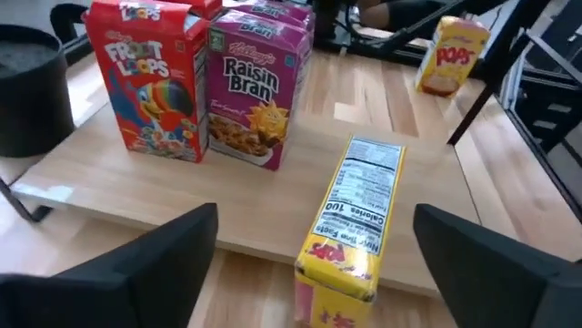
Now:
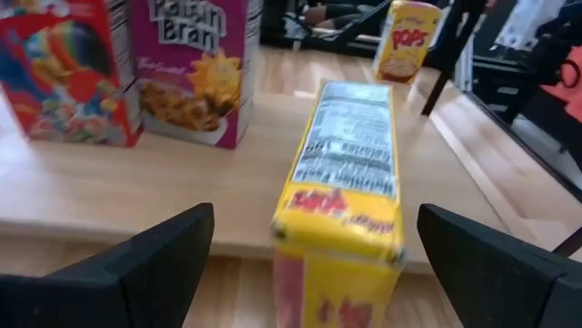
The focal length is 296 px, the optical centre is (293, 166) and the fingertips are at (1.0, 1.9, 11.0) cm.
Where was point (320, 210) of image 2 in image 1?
[328, 257]
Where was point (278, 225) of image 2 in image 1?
[300, 265]
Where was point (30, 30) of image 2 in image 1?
[141, 83]
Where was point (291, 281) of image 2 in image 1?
[305, 296]
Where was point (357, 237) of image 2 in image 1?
[346, 280]
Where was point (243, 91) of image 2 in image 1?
[287, 131]
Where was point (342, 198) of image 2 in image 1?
[343, 251]
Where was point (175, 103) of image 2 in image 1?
[234, 133]
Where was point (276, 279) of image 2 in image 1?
[296, 292]
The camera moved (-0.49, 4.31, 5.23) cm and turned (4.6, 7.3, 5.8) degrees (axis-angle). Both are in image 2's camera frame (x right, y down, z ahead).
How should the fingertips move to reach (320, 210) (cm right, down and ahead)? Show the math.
Same point in image 1: (328, 257)
Lens distortion: small
Corrected for the turn = (328, 257) rotated by (-4.6, -7.3, -5.8) degrees = (301, 281)
Parallax in y = 281 - 210 = 71 px
Pixels from centre = 281 - 166 = 115 px
Depth = (focal length × move down - pixels from centre × move ahead) / parallax = (296 × 4.31 - 115 × 5.23) / 71 = (1275.76 - 601.45) / 71 = 674.31 / 71 = 9.5 cm
Right of the camera = (x - centre x) × depth / focal length = (320 - 293) × 9.5 / 296 = 0.9 cm
Down from the camera = (y - centre y) × depth / focal length = (210 - 166) × 9.5 / 296 = 1.4 cm
Offset = (right, down, depth) - fingertips = (0.9, 1.4, 9.5) - (1.0, 1.9, 11.0) = (-0.1, -0.5, -1.5) cm
Between the fingers? yes
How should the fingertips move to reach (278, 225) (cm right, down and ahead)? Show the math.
Same point in image 1: (300, 265)
Lens distortion: small
Corrected for the turn = (300, 265) rotated by (-4.6, -7.3, -5.8) degrees = (273, 293)
Parallax in y = 293 - 225 = 68 px
Pixels from centre = 293 - 166 = 127 px
Depth = (focal length × move down - pixels from centre × move ahead) / parallax = (296 × 4.31 - 127 × 5.23) / 68 = (1275.76 - 664.21) / 68 = 611.55 / 68 = 9.0 cm
Right of the camera = (x - centre x) × depth / focal length = (278 - 293) × 9.0 / 296 = -0.5 cm
Down from the camera = (y - centre y) × depth / focal length = (225 - 166) × 9.0 / 296 = 1.8 cm
Offset = (right, down, depth) - fingertips = (-0.5, 1.8, 9.0) - (1.0, 1.9, 11.0) = (-1.5, -0.1, -2.0) cm
Between the fingers? yes
